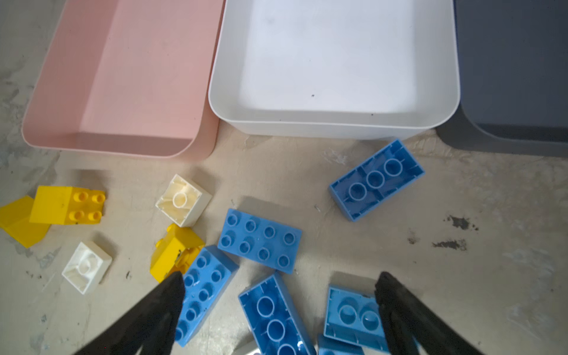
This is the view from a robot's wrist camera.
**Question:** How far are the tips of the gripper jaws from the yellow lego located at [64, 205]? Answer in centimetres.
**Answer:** 21.1 cm

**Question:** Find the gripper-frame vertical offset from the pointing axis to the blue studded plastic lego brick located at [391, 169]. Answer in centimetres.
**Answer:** up 2.1 cm

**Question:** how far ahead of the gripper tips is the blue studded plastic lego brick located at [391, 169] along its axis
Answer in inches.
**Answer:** 3.1 in

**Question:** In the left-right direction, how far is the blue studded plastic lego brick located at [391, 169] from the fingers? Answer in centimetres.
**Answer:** right 8.8 cm

